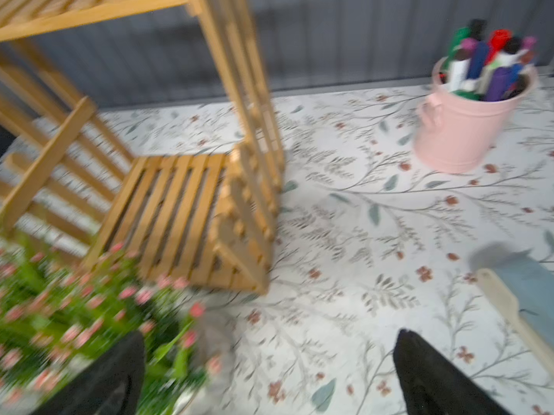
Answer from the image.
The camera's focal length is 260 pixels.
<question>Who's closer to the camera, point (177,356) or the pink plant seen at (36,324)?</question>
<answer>point (177,356)</answer>
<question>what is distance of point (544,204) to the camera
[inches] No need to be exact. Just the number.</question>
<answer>13</answer>
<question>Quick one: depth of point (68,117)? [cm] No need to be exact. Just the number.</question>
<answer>38</answer>
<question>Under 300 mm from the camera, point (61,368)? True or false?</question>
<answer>True</answer>
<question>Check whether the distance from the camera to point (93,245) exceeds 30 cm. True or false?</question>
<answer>True</answer>
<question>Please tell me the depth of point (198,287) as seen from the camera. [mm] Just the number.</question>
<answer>351</answer>
